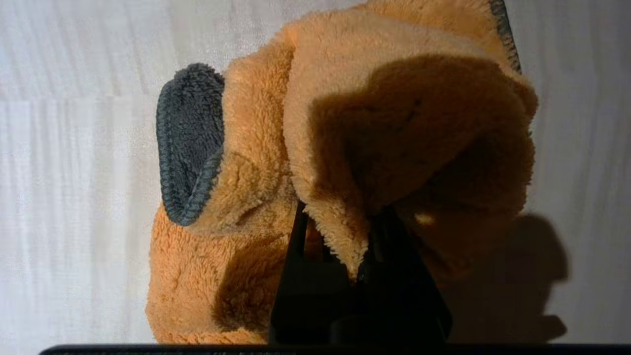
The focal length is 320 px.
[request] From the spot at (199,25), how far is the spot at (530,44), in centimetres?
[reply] About 14.7 centimetres.
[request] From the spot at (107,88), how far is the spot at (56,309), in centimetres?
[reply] About 12.4 centimetres.
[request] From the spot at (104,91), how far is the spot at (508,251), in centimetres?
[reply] About 20.9 centimetres.
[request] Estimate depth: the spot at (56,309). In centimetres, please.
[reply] About 17.4 centimetres.
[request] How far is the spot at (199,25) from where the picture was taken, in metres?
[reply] About 0.148 metres.
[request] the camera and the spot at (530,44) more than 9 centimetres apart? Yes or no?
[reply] Yes.
